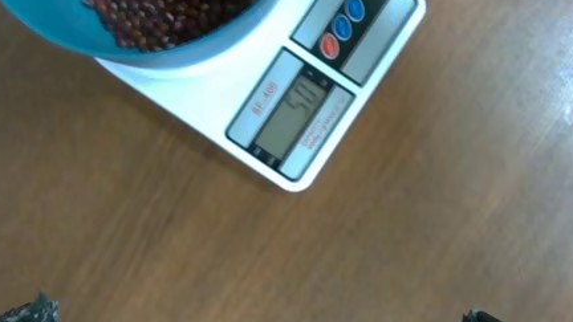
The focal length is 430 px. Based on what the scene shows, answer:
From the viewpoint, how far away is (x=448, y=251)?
27.8 cm

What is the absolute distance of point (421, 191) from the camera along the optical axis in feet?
0.928

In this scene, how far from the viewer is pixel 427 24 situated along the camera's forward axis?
0.972 ft

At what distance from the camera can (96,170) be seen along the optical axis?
0.958ft

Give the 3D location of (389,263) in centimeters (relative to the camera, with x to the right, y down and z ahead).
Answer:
(6.6, 6.6, 27.8)

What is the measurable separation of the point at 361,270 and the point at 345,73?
0.415 ft

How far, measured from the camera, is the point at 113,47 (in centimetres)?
25.4

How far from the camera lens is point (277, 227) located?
283 millimetres

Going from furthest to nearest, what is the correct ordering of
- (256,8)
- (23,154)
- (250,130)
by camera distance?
(23,154)
(250,130)
(256,8)

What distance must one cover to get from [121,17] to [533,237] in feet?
0.949

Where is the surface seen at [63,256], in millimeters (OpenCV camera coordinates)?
(-154, 66, 285)

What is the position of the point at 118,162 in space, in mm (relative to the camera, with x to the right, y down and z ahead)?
(-116, 1, 292)

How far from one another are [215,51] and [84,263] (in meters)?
0.171

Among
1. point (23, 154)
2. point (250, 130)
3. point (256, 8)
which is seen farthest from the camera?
point (23, 154)

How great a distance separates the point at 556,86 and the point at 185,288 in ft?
0.905

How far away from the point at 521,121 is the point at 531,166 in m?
0.030

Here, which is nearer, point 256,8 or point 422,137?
point 256,8

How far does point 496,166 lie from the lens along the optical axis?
28.3 centimetres

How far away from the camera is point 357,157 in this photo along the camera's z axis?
0.942 feet

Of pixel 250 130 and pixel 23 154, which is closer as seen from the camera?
pixel 250 130

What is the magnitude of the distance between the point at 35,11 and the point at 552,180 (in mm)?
316

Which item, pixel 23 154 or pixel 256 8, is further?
pixel 23 154

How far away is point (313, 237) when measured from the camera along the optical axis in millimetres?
281
